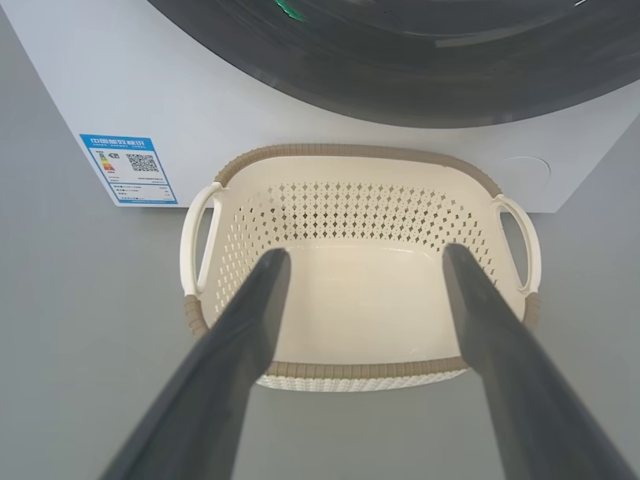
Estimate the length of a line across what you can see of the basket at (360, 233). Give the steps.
Physical size ~ 22.1 cm
Endpoints: (358, 390), (362, 145)
Size in the image = sqrt((362 - 358)**2 + (390 - 145)**2) = 245 px
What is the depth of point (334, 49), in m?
0.269
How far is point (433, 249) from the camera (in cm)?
46.9
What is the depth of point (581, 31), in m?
0.265
